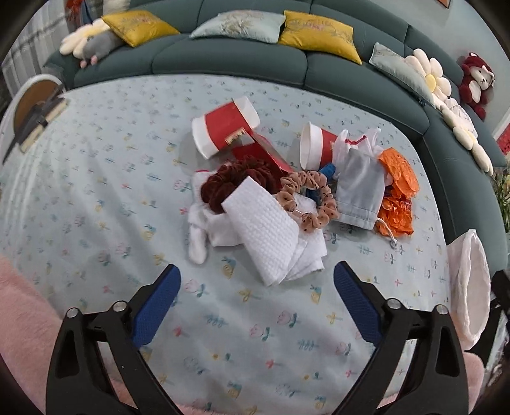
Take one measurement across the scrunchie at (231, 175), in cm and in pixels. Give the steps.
Real span ~ 8.2 cm
Edge pixels: (201, 196), (270, 171)
Span in the image = sqrt((270 - 201)**2 + (196 - 171)**2) = 73 px
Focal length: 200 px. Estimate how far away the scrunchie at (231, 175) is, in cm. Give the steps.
Depth = focal length * real span / span in the image = 200 * 8.2 / 73 = 22.5 cm
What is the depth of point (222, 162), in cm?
25.9
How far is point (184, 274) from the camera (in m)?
0.184
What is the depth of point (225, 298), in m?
0.178
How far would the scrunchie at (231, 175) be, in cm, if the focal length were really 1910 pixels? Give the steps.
Depth = focal length * real span / span in the image = 1910 * 8.2 / 73 = 214.5 cm
